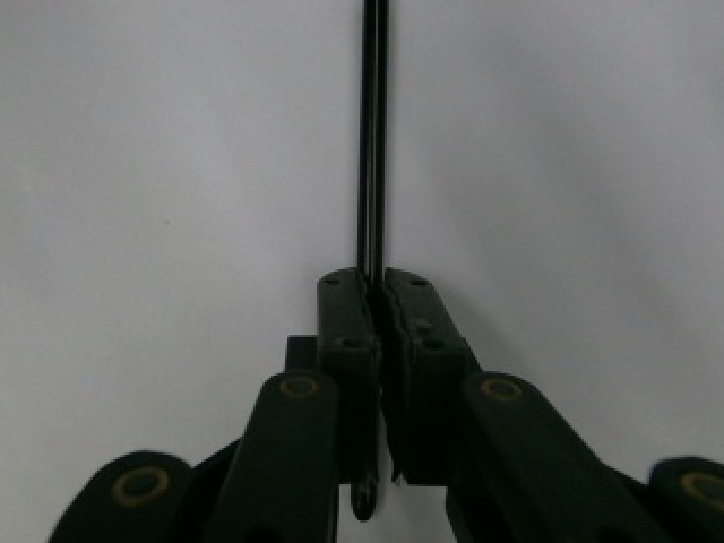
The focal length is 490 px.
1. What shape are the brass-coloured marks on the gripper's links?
Round rings
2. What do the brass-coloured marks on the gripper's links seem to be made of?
They seem to be made of metal, possibly brass.
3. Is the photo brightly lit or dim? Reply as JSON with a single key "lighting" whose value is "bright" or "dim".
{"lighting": "dim"}
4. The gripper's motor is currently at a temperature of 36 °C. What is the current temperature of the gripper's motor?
The gripper's motor is currently at 36 °C.
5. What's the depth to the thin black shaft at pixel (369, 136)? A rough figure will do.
Maybe 110 millimetres.
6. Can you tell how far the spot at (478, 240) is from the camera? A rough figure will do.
Maybe 110 millimetres.
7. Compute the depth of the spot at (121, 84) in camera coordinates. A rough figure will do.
It's 109 millimetres away.
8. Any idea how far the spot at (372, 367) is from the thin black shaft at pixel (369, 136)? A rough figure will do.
approx 56 millimetres
